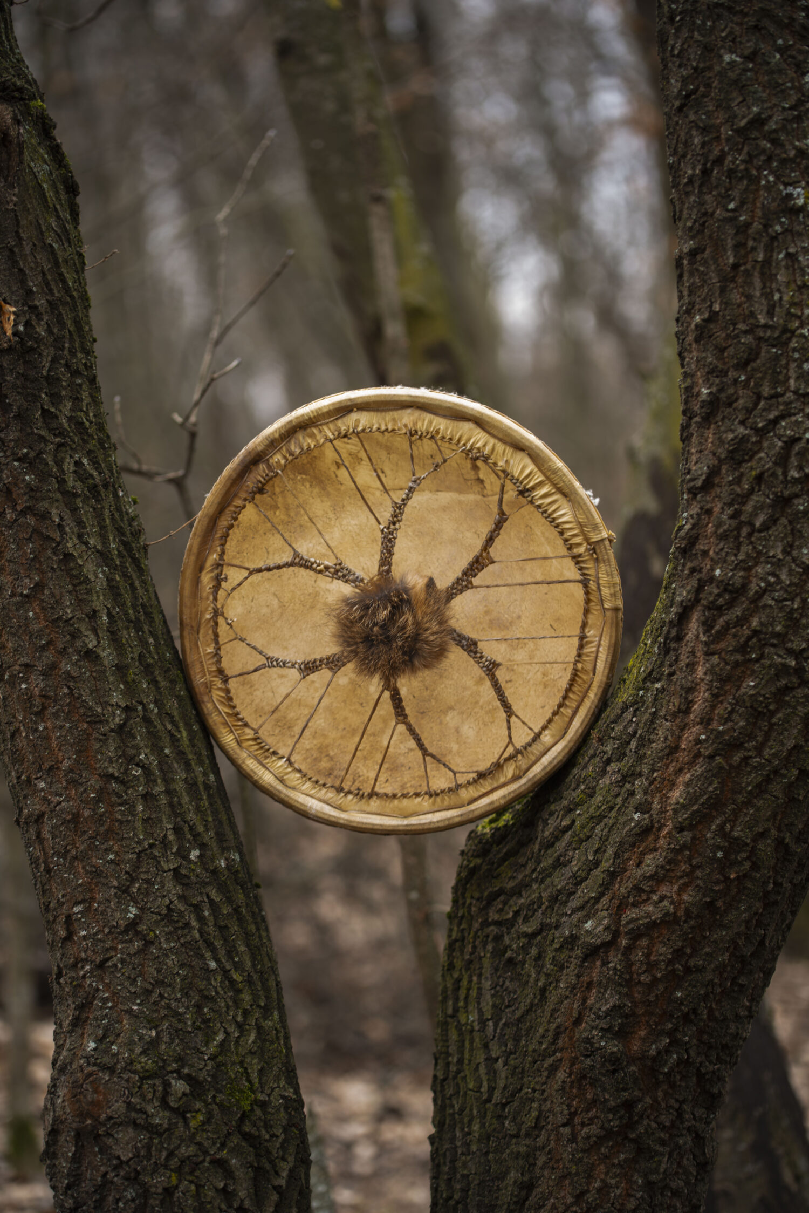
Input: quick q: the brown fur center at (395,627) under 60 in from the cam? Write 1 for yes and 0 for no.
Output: 1
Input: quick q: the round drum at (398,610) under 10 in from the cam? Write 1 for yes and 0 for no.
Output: 0
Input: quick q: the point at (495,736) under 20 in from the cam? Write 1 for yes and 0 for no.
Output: 0
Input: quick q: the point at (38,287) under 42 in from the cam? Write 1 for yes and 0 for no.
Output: 1
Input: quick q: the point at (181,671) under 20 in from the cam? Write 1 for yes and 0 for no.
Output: 0
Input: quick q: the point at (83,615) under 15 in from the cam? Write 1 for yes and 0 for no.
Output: 0
